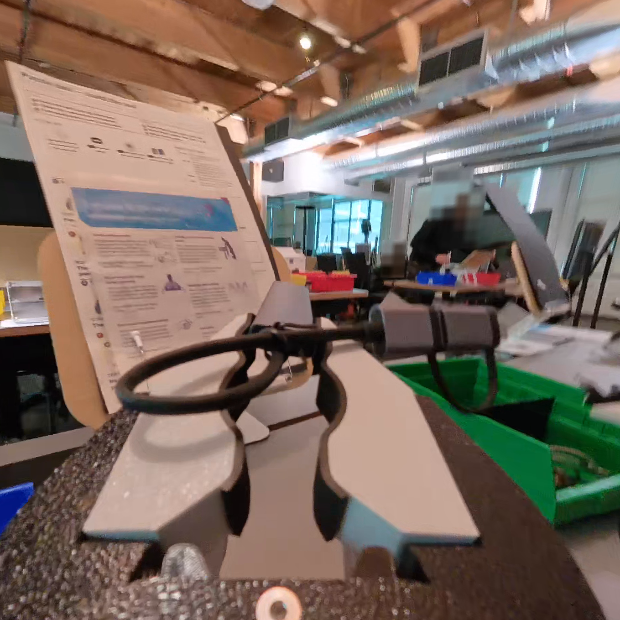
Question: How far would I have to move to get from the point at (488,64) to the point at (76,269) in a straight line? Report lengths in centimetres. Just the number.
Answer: 414.1

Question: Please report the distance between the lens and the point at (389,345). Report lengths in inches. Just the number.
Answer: 5.0

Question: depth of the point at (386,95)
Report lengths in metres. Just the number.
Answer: 4.438

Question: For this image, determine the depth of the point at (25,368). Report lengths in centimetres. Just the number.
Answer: 149.5

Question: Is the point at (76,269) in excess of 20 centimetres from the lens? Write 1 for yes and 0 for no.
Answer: 1

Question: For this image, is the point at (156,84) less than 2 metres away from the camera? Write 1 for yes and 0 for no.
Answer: 0

